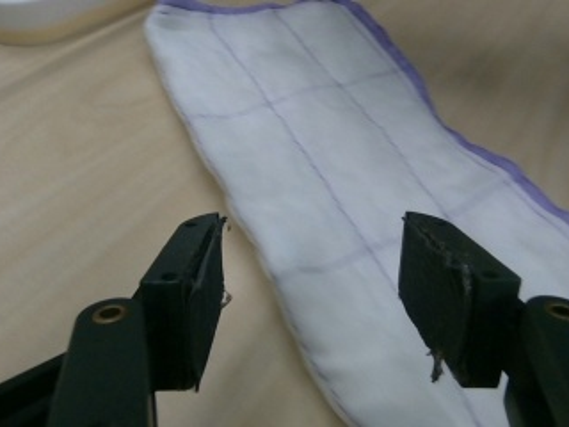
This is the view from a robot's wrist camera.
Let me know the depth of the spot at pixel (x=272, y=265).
6.3 in
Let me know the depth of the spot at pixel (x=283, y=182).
7.3 in
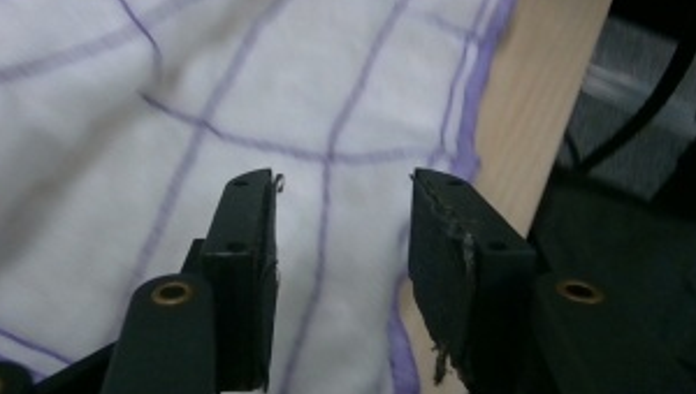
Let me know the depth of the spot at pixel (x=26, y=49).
6.3 in
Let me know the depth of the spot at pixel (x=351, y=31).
7.5 in
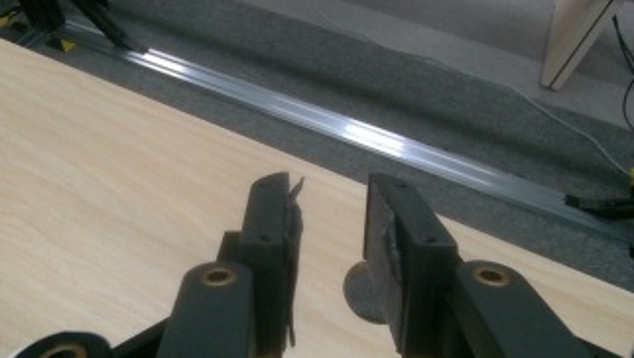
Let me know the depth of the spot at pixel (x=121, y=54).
51.9 in
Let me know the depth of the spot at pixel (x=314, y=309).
11.9 in
